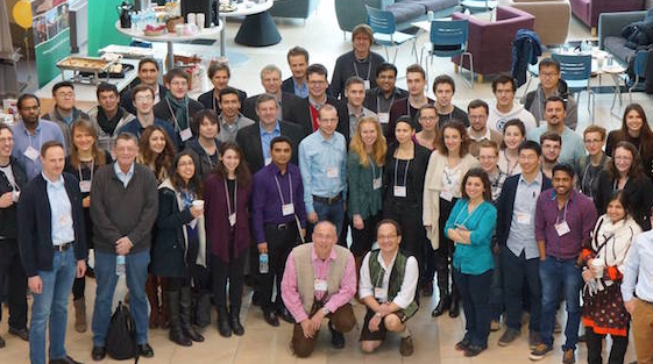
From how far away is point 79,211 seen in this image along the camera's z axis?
323 inches

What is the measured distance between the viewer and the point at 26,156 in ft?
30.0

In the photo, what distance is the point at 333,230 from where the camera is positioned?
27.6 feet

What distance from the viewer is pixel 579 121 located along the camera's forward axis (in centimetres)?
1411

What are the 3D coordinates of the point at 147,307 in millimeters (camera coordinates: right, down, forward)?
(-1220, 857, 8671)

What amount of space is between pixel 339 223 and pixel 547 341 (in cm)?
177

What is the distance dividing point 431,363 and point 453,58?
801 cm

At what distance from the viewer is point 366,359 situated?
8773mm

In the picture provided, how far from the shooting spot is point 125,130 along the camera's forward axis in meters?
9.39

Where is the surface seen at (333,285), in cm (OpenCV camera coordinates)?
(5, 71, 863)

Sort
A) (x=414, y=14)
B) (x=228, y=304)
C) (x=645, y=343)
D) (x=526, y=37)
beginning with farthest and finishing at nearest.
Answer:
(x=414, y=14), (x=526, y=37), (x=228, y=304), (x=645, y=343)

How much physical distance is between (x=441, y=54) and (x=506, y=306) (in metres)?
6.65

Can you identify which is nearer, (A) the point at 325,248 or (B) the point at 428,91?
(A) the point at 325,248

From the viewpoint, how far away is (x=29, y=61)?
578 inches

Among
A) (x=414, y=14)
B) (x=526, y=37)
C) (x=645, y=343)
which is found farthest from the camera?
(x=414, y=14)

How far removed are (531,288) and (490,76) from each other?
725 centimetres

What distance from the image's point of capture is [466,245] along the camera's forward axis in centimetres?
857

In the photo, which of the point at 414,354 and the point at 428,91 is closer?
the point at 414,354

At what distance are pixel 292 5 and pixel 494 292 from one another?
32.6 feet

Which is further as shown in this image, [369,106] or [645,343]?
[369,106]

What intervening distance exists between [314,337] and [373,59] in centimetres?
298

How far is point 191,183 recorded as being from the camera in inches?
341

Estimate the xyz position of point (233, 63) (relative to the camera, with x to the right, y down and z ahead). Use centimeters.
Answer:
(-120, -153, 1644)
